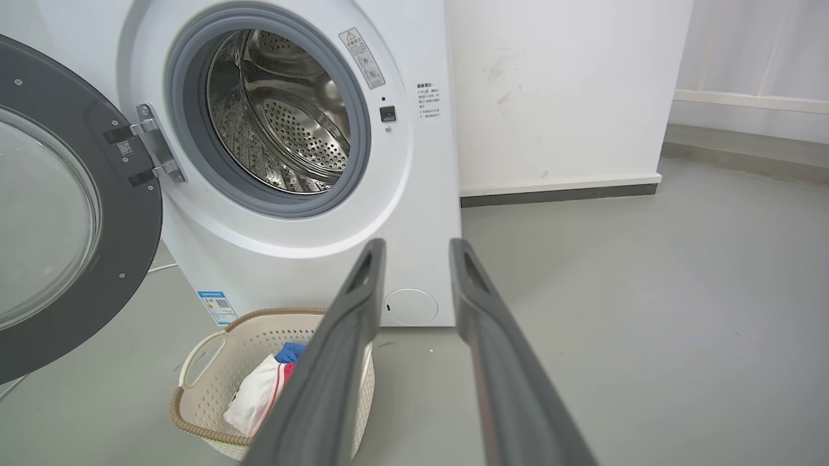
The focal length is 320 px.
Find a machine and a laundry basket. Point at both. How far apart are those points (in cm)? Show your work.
Machine: at (251, 115), depth ≈ 84.3 cm
Laundry basket: at (254, 337), depth ≈ 63.6 cm
Difference in the image plane ≈ 52.9 cm
Depth difference = 84.3 − 63.6 = 20.7 cm
Straight-line distance = √(difference in the image plane² + depth difference²) = √(52.9² + 20.7²) = 56.8 cm
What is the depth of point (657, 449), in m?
0.47
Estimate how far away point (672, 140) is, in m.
1.29
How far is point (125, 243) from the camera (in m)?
0.51
